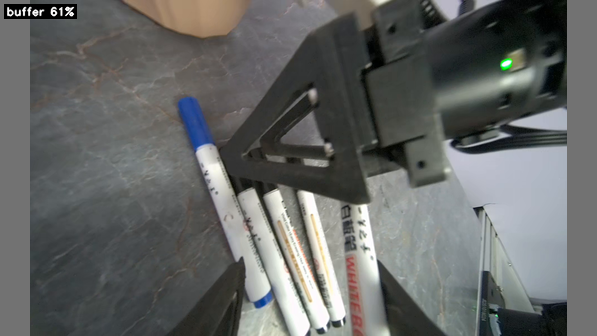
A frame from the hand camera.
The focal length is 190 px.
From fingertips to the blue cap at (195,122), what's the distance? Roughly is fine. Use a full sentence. The blue cap at (195,122) lies roughly 112 millimeters from the fingertips.
